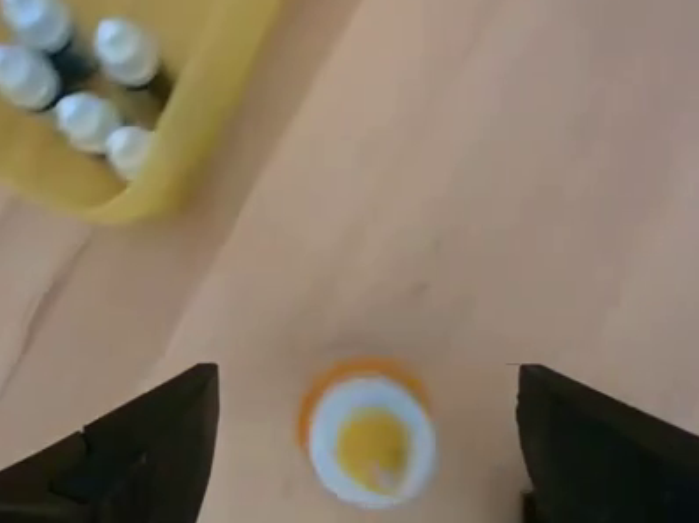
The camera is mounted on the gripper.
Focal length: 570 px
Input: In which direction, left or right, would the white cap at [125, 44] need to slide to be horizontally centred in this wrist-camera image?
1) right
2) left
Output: 1)
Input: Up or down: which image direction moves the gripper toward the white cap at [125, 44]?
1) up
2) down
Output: 1)
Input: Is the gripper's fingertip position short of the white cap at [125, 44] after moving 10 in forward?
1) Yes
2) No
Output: 2)
